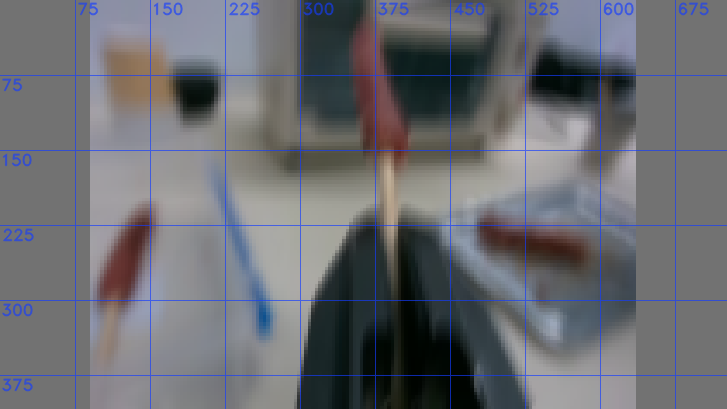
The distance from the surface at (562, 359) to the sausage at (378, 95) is 21 cm.
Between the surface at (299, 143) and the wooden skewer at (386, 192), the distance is 30 cm.
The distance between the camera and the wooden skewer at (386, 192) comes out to 10 cm.
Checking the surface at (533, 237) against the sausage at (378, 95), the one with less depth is the sausage at (378, 95).
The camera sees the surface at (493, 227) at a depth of 30 cm.
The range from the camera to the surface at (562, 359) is 21 cm.
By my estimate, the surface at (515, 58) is 42 cm from the camera.
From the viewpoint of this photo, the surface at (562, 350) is 22 cm away.
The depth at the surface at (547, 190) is 40 cm.
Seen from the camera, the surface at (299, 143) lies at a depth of 39 cm.
